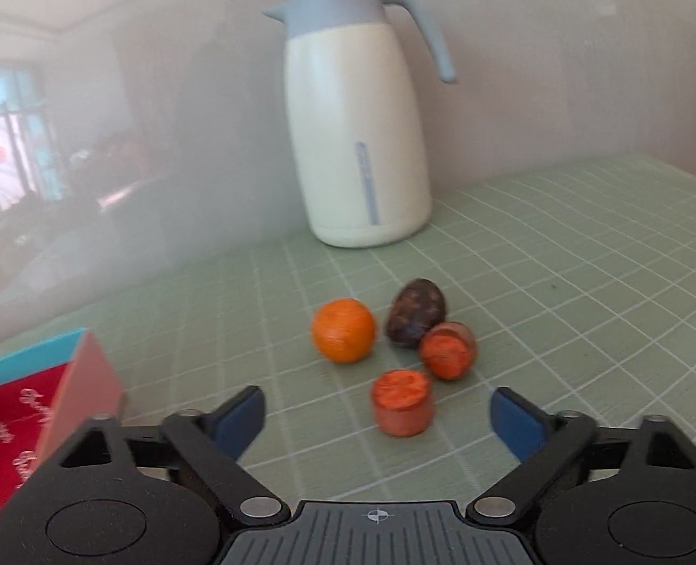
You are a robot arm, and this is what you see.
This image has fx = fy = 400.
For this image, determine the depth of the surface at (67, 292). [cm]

Somewhere near 44.1cm.

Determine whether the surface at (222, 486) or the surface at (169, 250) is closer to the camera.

I'd say the surface at (222, 486).

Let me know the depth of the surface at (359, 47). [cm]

30.7cm or so.

